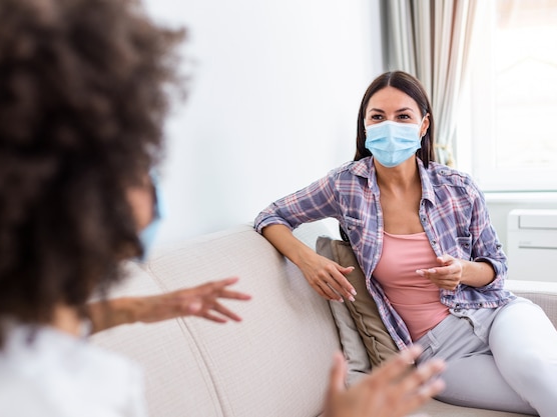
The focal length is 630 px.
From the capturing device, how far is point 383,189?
187cm

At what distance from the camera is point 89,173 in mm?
555

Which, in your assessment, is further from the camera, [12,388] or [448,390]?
[448,390]

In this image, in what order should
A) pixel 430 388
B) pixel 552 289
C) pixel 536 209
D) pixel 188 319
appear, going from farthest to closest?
pixel 536 209 > pixel 552 289 > pixel 188 319 > pixel 430 388

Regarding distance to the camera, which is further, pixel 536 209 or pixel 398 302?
pixel 536 209

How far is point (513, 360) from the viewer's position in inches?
60.6

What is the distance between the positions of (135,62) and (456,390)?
4.50 feet

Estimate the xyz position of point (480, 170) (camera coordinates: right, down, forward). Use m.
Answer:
(1.10, -0.21, 3.44)

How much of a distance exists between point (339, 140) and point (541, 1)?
1.43 meters

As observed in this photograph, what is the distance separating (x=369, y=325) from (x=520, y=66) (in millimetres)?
2122

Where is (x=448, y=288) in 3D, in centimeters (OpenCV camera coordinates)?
(45, 21, 167)

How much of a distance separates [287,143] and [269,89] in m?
0.20

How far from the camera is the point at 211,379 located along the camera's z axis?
4.22 feet

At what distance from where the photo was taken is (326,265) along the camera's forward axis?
167 cm

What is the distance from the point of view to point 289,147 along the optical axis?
7.09ft

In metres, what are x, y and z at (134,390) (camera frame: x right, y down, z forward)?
(-0.15, 0.19, 0.64)

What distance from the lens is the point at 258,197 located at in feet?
6.56

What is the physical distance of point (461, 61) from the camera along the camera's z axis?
10.2 feet

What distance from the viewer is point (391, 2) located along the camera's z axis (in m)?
3.14

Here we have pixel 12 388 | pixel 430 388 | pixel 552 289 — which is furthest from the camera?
pixel 552 289

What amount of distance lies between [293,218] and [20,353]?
1.31 m

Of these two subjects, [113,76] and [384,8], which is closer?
[113,76]

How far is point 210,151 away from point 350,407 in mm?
1190
